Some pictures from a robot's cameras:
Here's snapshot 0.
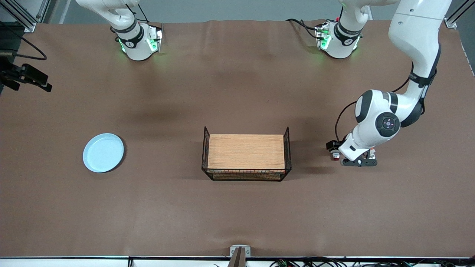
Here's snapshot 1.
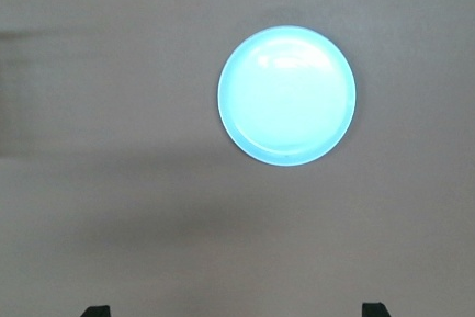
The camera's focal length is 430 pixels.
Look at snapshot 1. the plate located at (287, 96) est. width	18.9 centimeters
